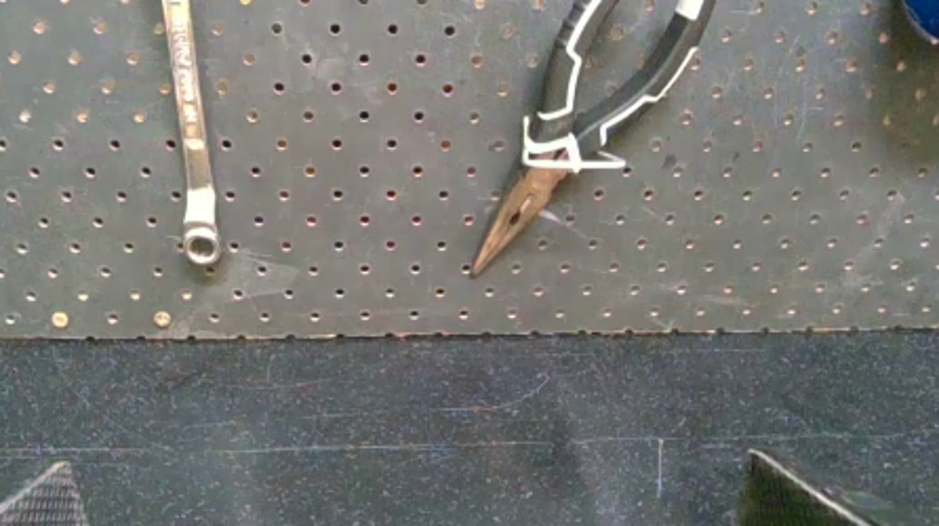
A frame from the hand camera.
Tell me whether the pliers is left or right of the end effector. Right.
left or right of the gripper, the slim wrench? Left.
Side offset from my fingertips to the pegboard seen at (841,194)? Right 0.211 m.
Please estimate how far the pegboard lies ahead of the gripper tips along its pointing axis. 0.265 m.
